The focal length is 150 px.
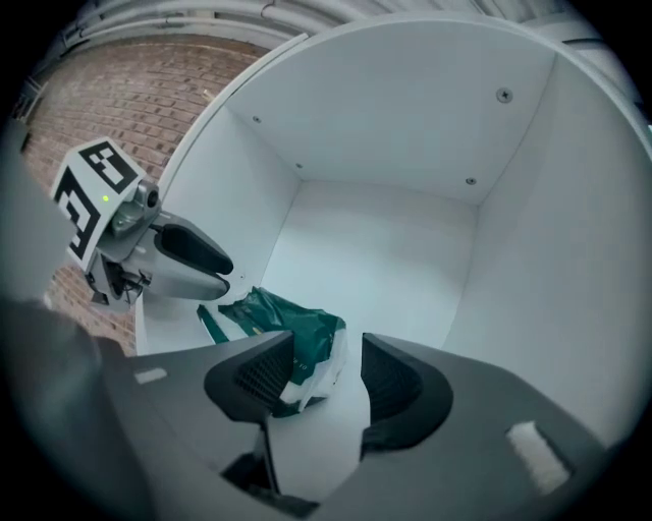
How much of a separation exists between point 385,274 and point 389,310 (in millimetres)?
58

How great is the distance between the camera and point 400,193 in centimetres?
24.6

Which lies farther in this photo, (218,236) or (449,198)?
(218,236)

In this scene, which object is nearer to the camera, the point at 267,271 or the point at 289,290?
the point at 289,290

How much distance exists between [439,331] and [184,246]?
35.4cm

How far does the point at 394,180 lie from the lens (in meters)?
0.236

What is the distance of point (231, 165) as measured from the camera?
21.3 centimetres

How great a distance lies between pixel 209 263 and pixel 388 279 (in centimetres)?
25.2

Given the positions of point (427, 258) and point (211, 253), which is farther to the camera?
point (427, 258)

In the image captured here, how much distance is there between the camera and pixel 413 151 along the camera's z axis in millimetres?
162

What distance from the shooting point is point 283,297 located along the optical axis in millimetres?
314

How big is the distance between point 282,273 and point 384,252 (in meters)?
0.214

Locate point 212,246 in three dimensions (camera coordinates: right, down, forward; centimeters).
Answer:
(-14.5, -1.5, 16.6)

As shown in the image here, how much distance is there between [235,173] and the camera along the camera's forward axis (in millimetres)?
224

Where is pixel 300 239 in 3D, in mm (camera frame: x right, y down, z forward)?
(-60, -41, 324)

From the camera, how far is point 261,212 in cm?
29.8

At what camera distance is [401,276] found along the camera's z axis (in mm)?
223

